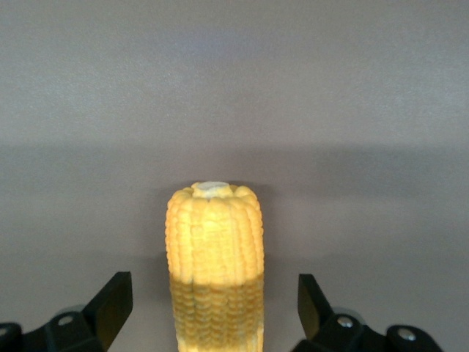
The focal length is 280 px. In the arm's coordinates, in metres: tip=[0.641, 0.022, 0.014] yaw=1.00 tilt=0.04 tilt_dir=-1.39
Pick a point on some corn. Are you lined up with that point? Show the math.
Corn: pixel (214, 218)
Spot straight below the gripper: (217, 280)
Error right in the picture ~ 0.001 m
Error up in the picture ~ 0.046 m
Picture right, in the arm's axes = (cos(yaw), sin(yaw)) = (cos(1.00), sin(1.00)) = (0.540, 0.841)
Picture up, in the arm's axes = (-sin(yaw), cos(yaw)) = (-0.841, 0.540)
Move = error right * picture right + error up * picture up = 0.001 * (0.540, 0.841) + 0.046 * (-0.841, 0.540) = (-0.038, 0.026) m
Goal = tip + move = (0.641, 0.022) + (-0.038, 0.026) = (0.603, 0.048) m
Distance to move = sqrt((-0.038)**2 + 0.026**2) = 0.046 m
Lined up (within 0.02 m)? 0.046 >= 0.02, so no
